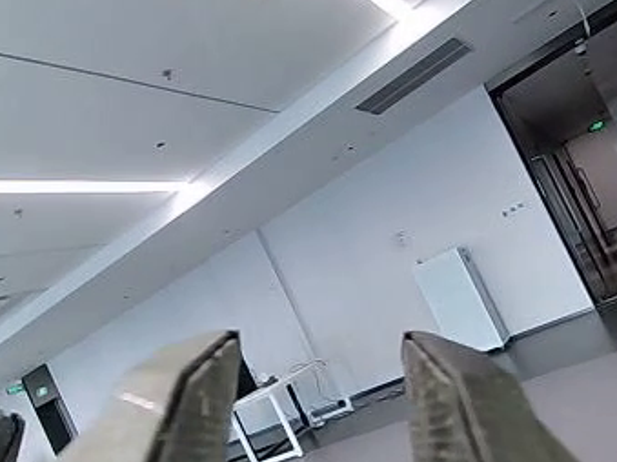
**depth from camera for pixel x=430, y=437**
7.0 centimeters

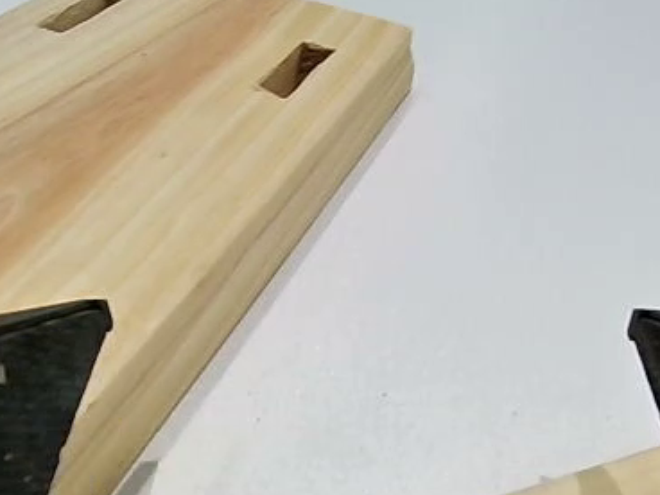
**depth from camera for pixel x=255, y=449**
13.1 centimeters

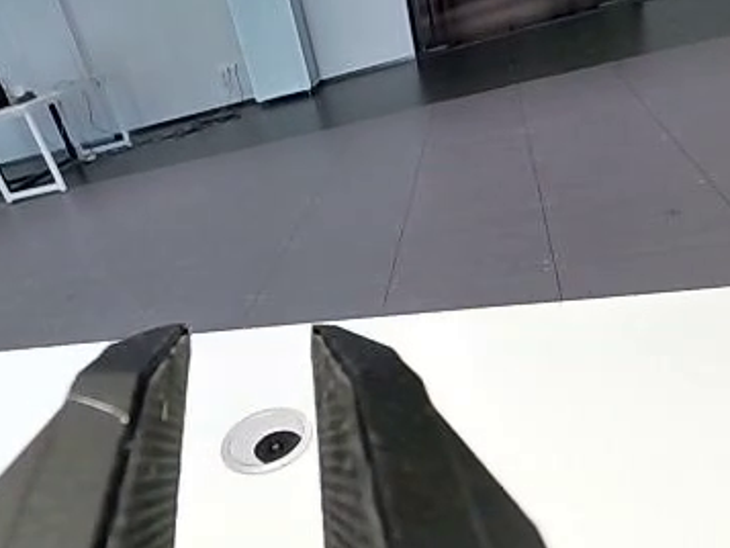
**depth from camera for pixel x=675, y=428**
33.3 centimeters

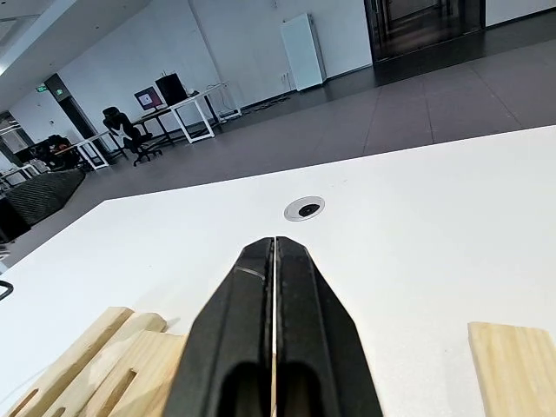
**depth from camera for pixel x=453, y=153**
34.4 centimeters

